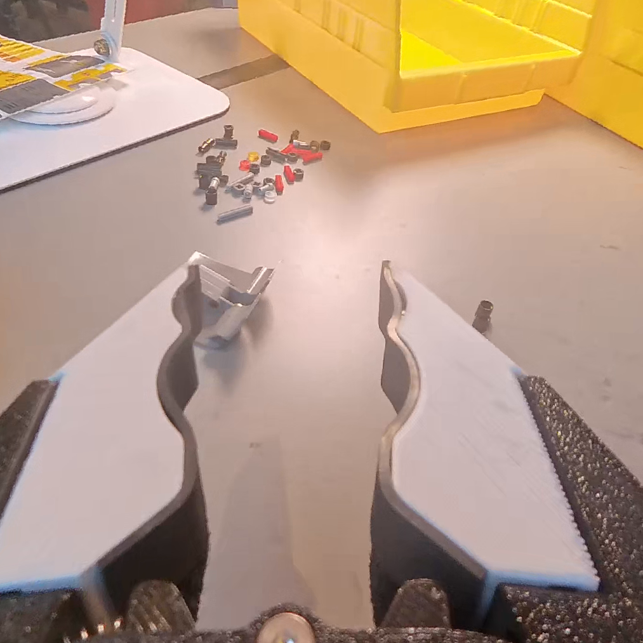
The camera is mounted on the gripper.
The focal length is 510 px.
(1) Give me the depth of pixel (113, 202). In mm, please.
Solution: From the viewpoint of this photo, pixel (113, 202) is 307 mm away.
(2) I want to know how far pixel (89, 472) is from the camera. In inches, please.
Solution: Seen from the camera, pixel (89, 472) lies at a depth of 2.9 in.
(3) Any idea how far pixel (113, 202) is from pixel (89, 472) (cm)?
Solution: Measured in 3D, the distance from pixel (113, 202) to pixel (89, 472) is 26.9 cm.
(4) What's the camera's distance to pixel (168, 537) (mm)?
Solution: Relative to the camera, pixel (168, 537) sits at a depth of 68 mm.
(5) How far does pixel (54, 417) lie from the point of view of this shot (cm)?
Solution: Measured from the camera, pixel (54, 417) is 8.3 cm away.
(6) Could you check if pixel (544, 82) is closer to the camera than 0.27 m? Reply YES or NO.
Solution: NO.
